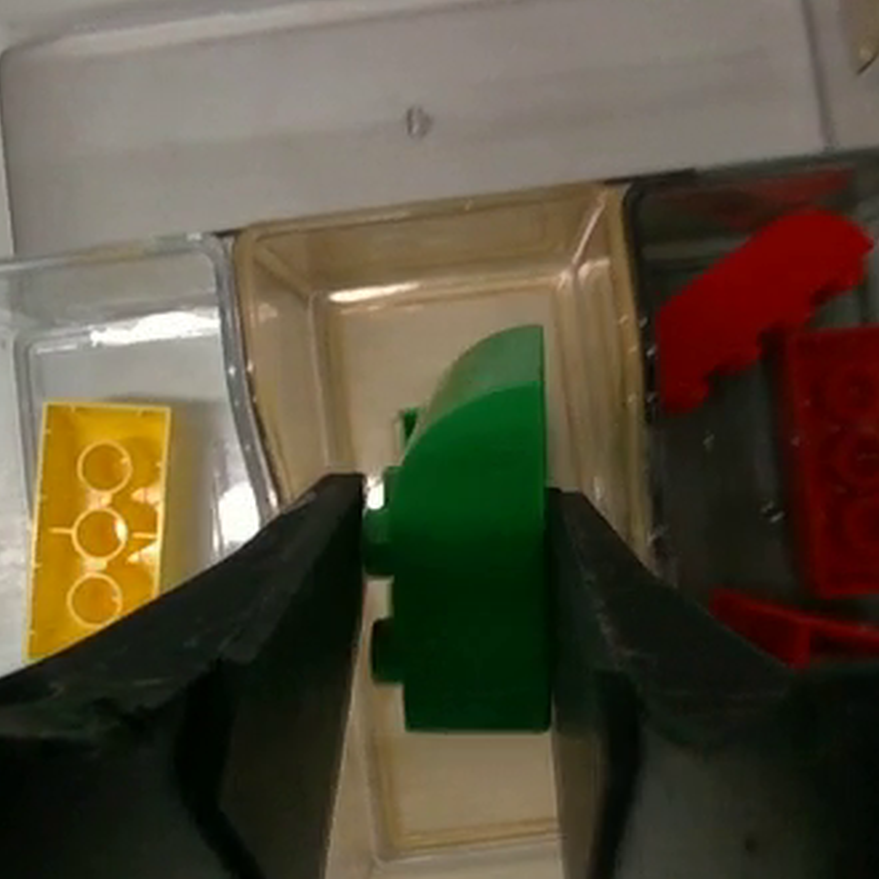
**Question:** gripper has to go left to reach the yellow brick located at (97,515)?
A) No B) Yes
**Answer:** B

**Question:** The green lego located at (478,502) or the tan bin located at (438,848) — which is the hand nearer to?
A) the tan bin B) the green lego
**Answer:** B

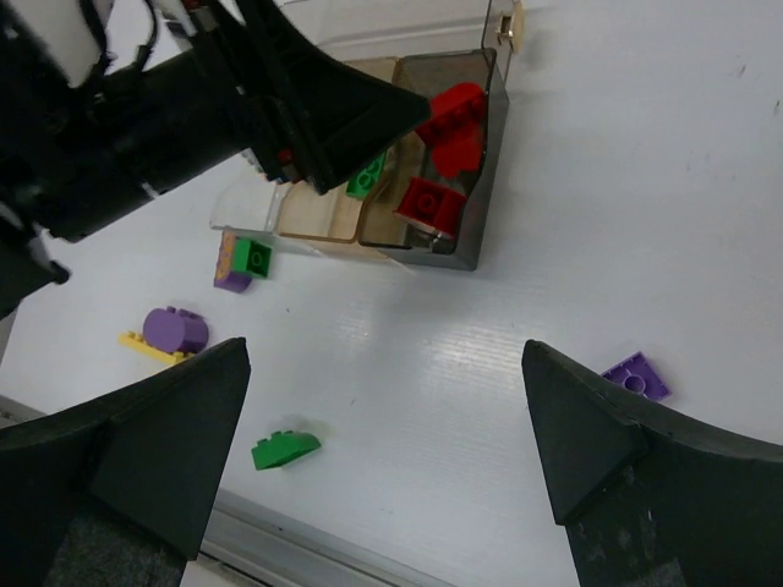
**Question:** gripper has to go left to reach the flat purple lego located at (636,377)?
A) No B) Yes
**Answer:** A

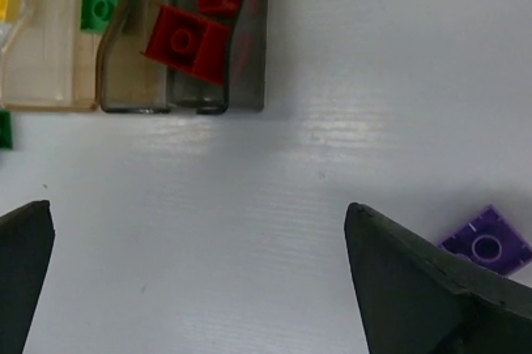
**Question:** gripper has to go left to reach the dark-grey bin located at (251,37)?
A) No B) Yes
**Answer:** A

